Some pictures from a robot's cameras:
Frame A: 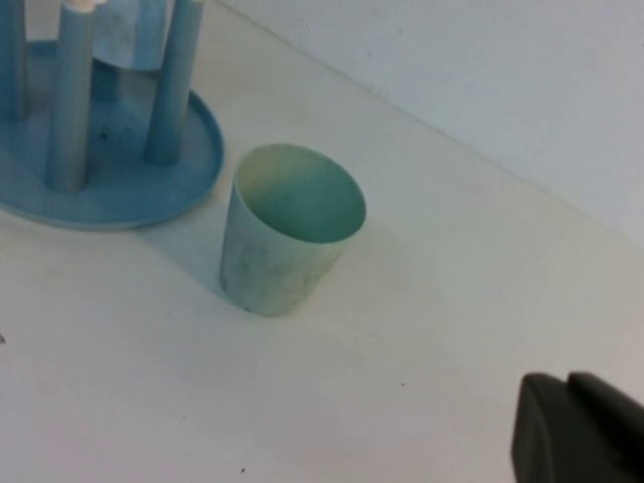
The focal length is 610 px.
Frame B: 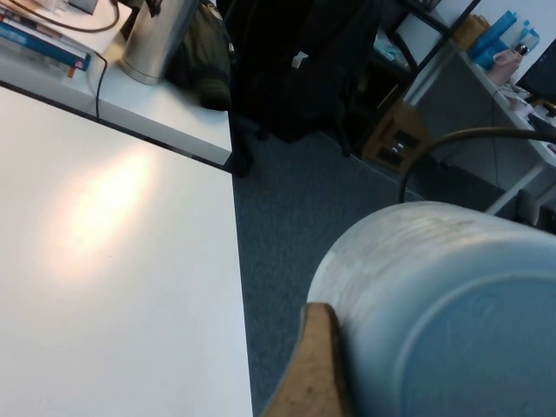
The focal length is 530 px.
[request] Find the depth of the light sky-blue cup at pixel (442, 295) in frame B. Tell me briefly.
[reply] It's 92mm away.
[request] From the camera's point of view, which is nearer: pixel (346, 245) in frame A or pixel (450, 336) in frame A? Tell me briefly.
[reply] Pixel (346, 245) in frame A is closest.
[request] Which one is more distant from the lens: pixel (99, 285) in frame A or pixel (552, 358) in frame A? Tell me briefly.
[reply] It's pixel (552, 358) in frame A.
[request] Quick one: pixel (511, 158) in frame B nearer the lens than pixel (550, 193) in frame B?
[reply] no
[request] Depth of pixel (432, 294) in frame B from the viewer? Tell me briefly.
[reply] That's 93mm.
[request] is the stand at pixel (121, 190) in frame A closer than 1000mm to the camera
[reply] yes
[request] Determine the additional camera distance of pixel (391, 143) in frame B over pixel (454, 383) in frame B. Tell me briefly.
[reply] By about 3005mm.
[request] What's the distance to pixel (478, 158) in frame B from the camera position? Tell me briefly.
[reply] I'd estimate 3406mm.
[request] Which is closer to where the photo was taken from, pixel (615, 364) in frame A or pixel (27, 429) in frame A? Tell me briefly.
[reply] Pixel (27, 429) in frame A, by the look of it.
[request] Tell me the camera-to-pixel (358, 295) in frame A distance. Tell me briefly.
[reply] Around 428mm.
